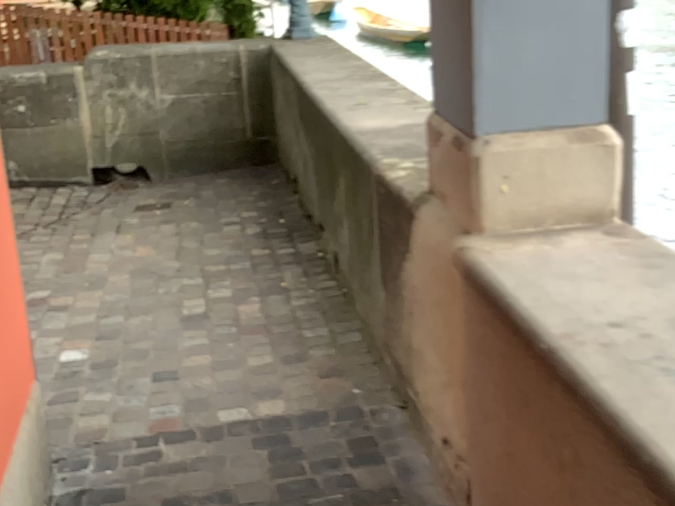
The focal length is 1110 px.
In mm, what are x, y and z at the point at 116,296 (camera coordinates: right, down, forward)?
(-892, 179, 4488)

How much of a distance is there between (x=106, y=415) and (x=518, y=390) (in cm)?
176

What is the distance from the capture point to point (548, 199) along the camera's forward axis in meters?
2.48

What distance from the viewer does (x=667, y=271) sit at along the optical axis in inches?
84.4

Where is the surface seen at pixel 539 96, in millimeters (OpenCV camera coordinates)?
(452, -351, 2468)

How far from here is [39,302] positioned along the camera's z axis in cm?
448

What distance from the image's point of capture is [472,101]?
2.50 meters

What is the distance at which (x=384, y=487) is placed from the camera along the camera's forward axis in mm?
2790

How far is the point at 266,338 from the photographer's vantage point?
3.91 metres

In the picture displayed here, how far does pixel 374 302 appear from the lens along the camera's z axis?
345 cm

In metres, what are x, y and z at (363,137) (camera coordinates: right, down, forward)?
(0.09, -0.38, 3.65)

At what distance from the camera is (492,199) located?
249 cm

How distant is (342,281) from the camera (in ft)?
13.6
